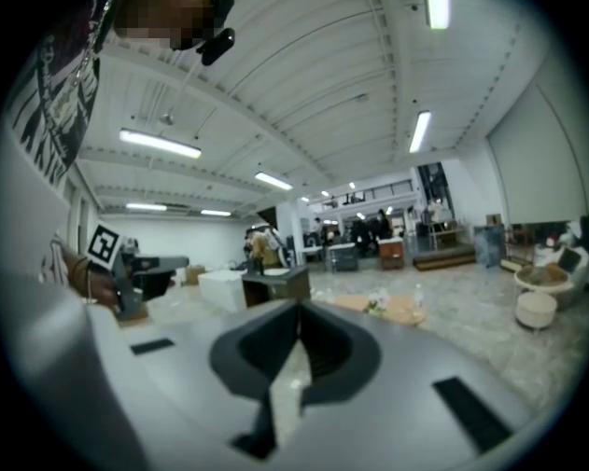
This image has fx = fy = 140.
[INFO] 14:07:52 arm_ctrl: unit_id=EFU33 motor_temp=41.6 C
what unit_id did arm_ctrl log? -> The logged unit_id is EFU33.
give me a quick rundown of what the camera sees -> It's a fisheye view of a large indoor space with white walls and a shiny light floor, with the gray and black gripper in the foreground. Desks and tables are spread around the room, including a low wooden one, and there's a round pale stool on the right. People are gathered near the back, and there's a black and white square marker on the left.
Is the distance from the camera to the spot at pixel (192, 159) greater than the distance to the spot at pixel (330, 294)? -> yes
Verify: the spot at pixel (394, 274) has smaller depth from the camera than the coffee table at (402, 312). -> no
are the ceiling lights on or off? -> The ceiling lights are on.
